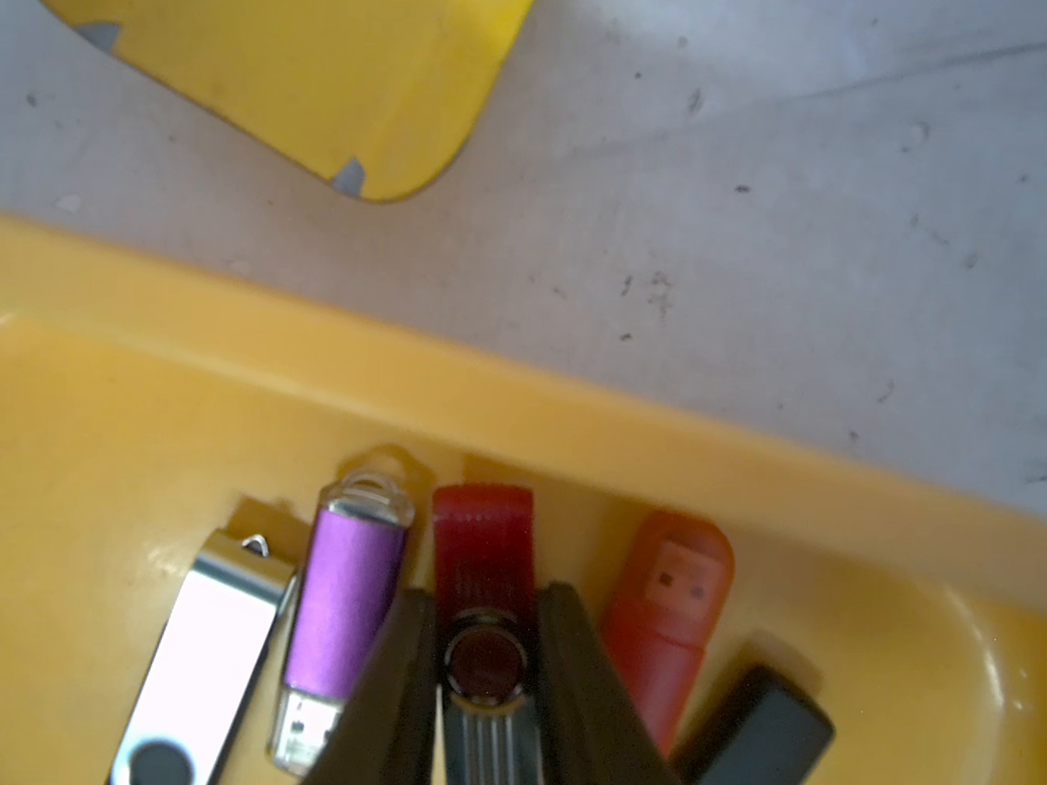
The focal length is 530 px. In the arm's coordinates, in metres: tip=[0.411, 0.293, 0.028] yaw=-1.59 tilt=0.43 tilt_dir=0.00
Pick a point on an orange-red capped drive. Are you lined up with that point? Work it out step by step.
Orange-red capped drive: pixel (675, 597)
Spot straight below the gripper: (485, 617)
Gap right in the image ≈ 0.035 m
Gap up in the image ≈ 0.004 m
Image right, in the arm's axes = (cos(yaw), sin(yaw)) = (cos(-1.59), sin(-1.59)) = (-0.019, -1.000)
Image up, in the arm's axes = (-sin(yaw), cos(yaw)) = (1.000, -0.019)
Move = gap right · image right + gap up · image up = 0.035 · (-0.019, -1.000) + 0.004 · (1.000, -0.019) = (0.003, -0.035) m
Target = tip + move = (0.411, 0.293) + (0.003, -0.035) = (0.414, 0.258) m
Length of the move = √(0.003² + (-0.035)²) = 0.035 m
Lined up (within 0.02 m)? 0.035 ≥ 0.02, so no
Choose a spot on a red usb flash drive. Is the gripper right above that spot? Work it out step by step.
Red usb flash drive: pixel (482, 539)
Spot straight below the gripper: (485, 617)
Gap right in the image ≈ 0.000 m
Gap up in the image ≈ 0.017 m
Image right, in the arm's axes = (cos(yaw), sin(yaw)) = (cos(-1.59), sin(-1.59)) = (-0.019, -1.000)
Image up, in the arm's axes = (-sin(yaw), cos(yaw)) = (1.000, -0.019)
Move = gap right · image right + gap up · image up = 0.000 · (-0.019, -1.000) + 0.017 · (1.000, -0.019) = (0.017, 0.000) m
Target = tip + move = (0.411, 0.293) + (0.017, 0.000) = (0.428, 0.293) m
Length of the move = √(0.017² + 0.000²) = 0.017 m
Lined up (within 0.02 m)? 0.017 < 0.02, so yes
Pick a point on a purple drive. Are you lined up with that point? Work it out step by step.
Purple drive: pixel (350, 597)
Spot straight below the gripper: (485, 617)
Gap right in the image ≈ -0.025 m
Gap up in the image ≈ 0.003 m
Image right, in the arm's axes = (cos(yaw), sin(yaw)) = (cos(-1.59), sin(-1.59)) = (-0.019, -1.000)
Image up, in the arm's axes = (-sin(yaw), cos(yaw)) = (1.000, -0.019)
Move = gap right · image right + gap up · image up = -0.025 · (-0.019, -1.000) + 0.003 · (1.000, -0.019) = (0.003, 0.025) m
Target = tip + move = (0.411, 0.293) + (0.003, 0.025) = (0.414, 0.318) m
Length of the move = √(0.003² + 0.025²) = 0.025 m
Lined up (within 0.02 m)? 0.025 ≥ 0.02, so no
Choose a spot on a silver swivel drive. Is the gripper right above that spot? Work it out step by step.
Silver swivel drive: pixel (212, 653)
Spot straight below the gripper: (485, 617)
Gap right in the image ≈ -0.051 m
Gap up in the image ≈ -0.009 m
Image right, in the arm's axes = (cos(yaw), sin(yaw)) = (cos(-1.59), sin(-1.59)) = (-0.019, -1.000)
Image up, in the arm's axes = (-sin(yaw), cos(yaw)) = (1.000, -0.019)
Move = gap right · image right + gap up · image up = -0.051 · (-0.019, -1.000) + (-0.009) · (1.000, -0.019) = (-0.008, 0.051) m
Target = tip + move = (0.411, 0.293) + (-0.008, 0.051) = (0.403, 0.344) m
Length of the move = √((-0.008)² + 0.051²) = 0.052 m
Lined up (within 0.02 m)? 0.052 ≥ 0.02, so no
